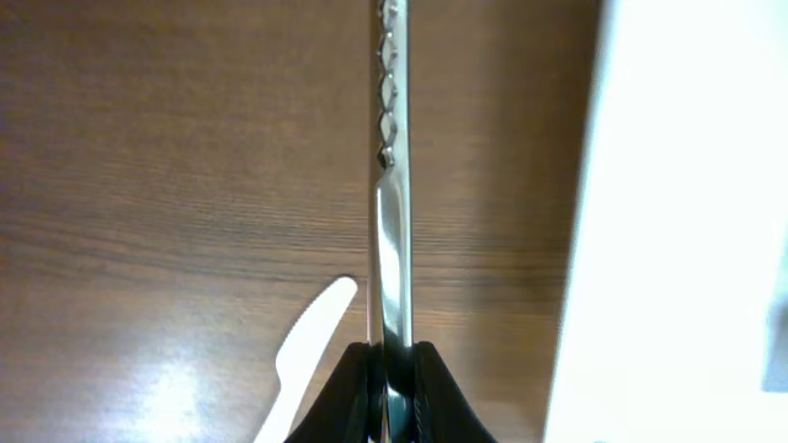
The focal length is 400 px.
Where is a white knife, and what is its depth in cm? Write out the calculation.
Pixel: (302, 350)
Edge pixels: (279, 349), (316, 366)
Span in the image = √((316 - 279)² + (366 - 349)²) = 41 px
Real span ≈ 2.5 cm
Depth = focal length × real span / span in the image = 400 × 2.5 / 41 = 24.4 cm
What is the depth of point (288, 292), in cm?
23.6
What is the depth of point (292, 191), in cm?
22.4
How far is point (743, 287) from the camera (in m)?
0.24
